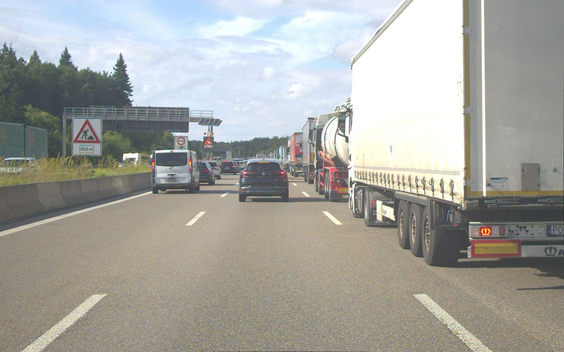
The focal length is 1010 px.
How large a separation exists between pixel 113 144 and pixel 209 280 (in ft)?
101

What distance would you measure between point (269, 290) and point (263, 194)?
2409 cm

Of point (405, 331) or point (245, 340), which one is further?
point (405, 331)

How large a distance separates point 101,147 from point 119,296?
32060mm

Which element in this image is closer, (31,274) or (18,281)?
(18,281)

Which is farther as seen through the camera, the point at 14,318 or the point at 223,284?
the point at 223,284

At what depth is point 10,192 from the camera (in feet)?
84.2

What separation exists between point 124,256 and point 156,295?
4611 mm

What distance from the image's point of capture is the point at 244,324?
9270 mm

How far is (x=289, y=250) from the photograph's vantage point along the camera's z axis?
16.8m

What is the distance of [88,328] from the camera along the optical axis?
8.95m

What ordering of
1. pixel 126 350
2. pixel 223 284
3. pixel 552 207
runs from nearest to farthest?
pixel 126 350
pixel 552 207
pixel 223 284

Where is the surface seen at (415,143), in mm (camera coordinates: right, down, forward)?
(2083, -448, 15496)

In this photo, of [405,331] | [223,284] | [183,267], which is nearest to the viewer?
[405,331]

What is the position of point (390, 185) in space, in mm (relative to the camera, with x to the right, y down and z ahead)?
(2069, 250, 18925)

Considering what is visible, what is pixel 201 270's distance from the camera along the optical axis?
45.2 feet

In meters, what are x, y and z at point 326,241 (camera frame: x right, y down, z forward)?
(0.86, 1.26, 18.61)

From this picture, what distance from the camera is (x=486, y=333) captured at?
891 cm

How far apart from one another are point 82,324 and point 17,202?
17.6 meters

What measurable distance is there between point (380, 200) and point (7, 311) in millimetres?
12795

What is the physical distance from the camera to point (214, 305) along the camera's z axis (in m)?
10.4

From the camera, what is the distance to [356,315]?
993cm

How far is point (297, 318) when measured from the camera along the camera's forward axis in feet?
31.5
